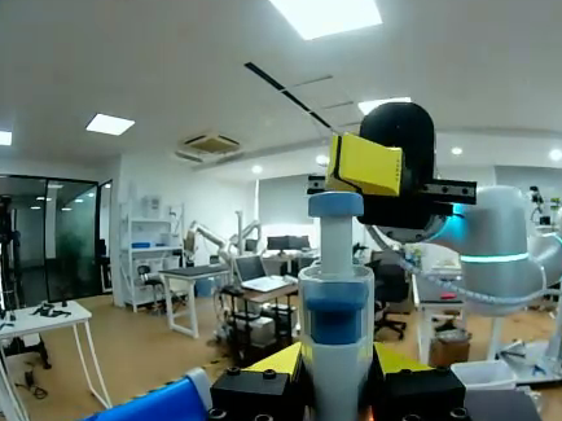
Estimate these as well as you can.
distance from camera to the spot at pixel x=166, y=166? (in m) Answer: 5.01 m
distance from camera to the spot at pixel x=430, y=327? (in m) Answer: 1.52 m
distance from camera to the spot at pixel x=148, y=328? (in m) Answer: 3.09 m
